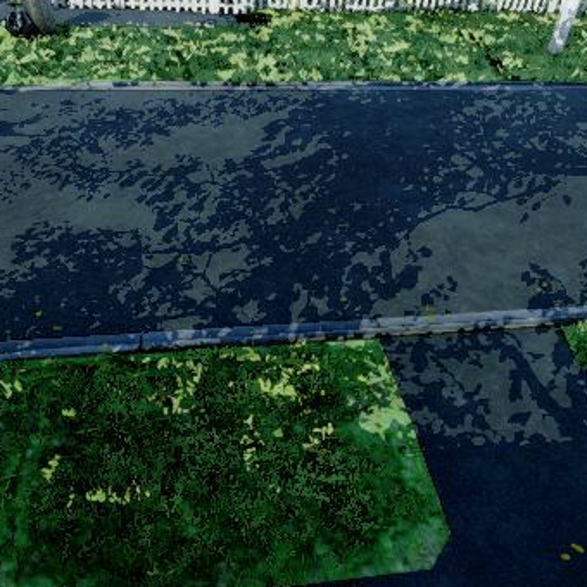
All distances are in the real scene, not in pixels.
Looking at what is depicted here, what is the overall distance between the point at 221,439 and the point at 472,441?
8.13 ft

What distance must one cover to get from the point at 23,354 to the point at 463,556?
16.0 feet

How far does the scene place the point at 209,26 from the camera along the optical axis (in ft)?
43.9

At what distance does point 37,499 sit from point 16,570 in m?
0.61

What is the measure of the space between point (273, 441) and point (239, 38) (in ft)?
34.5

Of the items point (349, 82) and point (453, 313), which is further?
point (349, 82)

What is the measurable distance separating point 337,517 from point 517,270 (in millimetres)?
4568

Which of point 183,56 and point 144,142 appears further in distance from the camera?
point 183,56

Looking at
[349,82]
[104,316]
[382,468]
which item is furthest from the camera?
[349,82]

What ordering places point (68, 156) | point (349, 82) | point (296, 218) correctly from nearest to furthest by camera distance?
point (296, 218) < point (68, 156) < point (349, 82)

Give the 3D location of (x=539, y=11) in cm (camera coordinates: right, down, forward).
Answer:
(653, -739, 1558)

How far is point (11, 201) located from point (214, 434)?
511 centimetres

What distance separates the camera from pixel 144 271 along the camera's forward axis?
7131 mm

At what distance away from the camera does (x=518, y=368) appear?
622 centimetres

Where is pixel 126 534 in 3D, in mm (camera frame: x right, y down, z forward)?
(-1404, 2037, 4455)

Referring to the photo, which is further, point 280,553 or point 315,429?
point 315,429

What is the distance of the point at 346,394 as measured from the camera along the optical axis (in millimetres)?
5789

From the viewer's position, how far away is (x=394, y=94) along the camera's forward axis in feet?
38.5

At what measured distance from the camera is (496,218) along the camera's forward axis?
28.0 ft

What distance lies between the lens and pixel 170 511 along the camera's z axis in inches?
182

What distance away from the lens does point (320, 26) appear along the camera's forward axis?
552 inches

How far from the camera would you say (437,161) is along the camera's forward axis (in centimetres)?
971

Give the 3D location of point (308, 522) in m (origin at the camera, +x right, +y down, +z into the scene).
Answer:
(0.13, 1.99, 4.60)
